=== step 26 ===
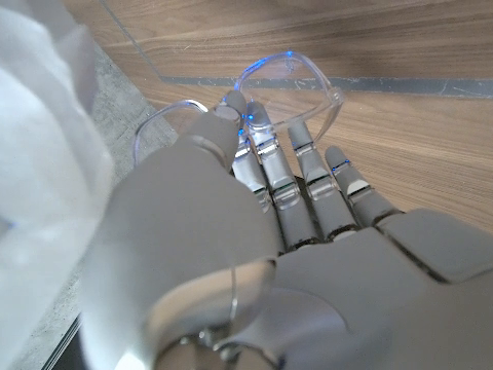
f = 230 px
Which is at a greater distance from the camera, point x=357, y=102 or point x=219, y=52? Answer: point x=219, y=52
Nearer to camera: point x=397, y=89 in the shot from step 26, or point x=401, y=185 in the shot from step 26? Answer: point x=397, y=89 in the shot from step 26
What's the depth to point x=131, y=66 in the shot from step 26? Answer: 67.4 cm
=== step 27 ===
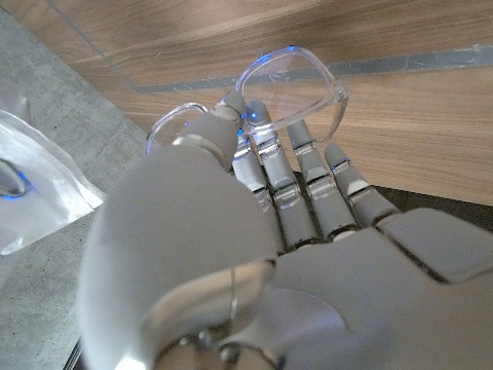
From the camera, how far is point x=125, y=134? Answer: 77.0 cm
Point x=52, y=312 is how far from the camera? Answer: 68.7 cm
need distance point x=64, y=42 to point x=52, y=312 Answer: 64.6 cm
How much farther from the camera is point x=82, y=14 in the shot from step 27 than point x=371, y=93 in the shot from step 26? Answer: 18.8 cm
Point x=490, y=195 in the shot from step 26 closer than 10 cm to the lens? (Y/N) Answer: N
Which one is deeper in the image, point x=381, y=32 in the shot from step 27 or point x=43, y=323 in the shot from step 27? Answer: point x=43, y=323 in the shot from step 27
